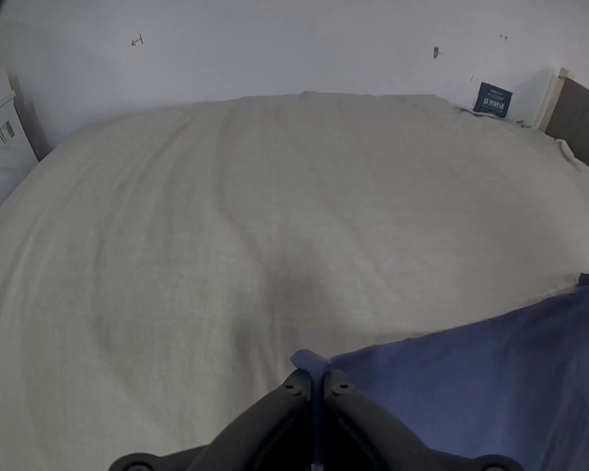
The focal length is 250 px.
Along the viewing direction, how far away is pixel column 360, row 131?
A: 236mm B: 908mm C: 463mm
-> C
Measure the straight-line distance from pixel column 295, row 125 to pixel column 339, row 397.
A: 279mm B: 494mm
-> B
What's the depth of pixel column 295, row 125 in this frame?
A: 309mm B: 483mm
-> B
What's farther from the viewpoint: pixel column 134, row 413 or pixel column 339, row 397?
A: pixel column 134, row 413 B: pixel column 339, row 397
-> A
Please report the distance between the lens and pixel column 257, row 278.
A: 236mm B: 136mm
-> A
Estimate the true distance between pixel column 257, row 278 and pixel column 444, row 385.
A: 191mm B: 64mm C: 110mm D: 331mm
-> A
